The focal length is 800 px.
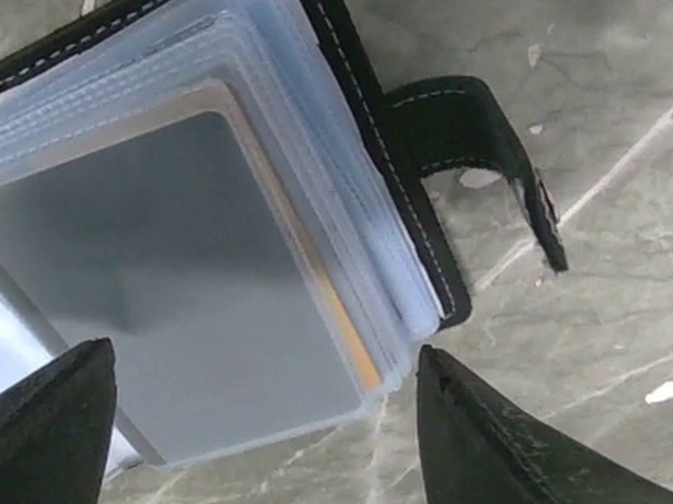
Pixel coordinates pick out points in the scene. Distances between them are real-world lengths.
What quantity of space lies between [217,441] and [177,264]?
5.5 cm

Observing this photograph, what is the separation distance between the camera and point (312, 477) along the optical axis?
0.230 metres

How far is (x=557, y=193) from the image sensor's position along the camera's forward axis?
0.596 ft

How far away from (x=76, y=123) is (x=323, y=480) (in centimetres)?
14.0

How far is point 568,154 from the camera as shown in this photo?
0.575ft

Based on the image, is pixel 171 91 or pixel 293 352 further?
pixel 293 352

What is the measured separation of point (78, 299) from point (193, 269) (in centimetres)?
2.3

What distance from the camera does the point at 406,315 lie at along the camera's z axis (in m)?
0.182

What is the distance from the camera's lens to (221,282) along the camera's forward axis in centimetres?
15.4

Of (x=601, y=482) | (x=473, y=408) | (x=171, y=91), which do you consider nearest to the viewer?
(x=601, y=482)

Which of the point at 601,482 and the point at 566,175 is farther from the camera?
the point at 566,175

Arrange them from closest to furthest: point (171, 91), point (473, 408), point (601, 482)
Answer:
point (601, 482), point (473, 408), point (171, 91)

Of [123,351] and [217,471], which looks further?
[217,471]

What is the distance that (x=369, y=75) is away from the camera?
0.148 metres

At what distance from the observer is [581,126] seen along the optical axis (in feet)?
0.562

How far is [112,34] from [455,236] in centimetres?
8.8

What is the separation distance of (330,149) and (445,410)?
0.179 ft

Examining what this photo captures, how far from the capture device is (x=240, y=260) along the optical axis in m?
0.151

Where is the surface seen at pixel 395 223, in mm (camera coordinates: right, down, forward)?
(12, -6, 166)

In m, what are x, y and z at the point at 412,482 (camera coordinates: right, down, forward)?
(0.023, 0.070, 0.241)

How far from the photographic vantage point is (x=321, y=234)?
0.503 feet

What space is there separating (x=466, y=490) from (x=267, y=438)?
0.089 m

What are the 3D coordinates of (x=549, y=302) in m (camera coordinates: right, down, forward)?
(0.053, 0.013, 0.203)
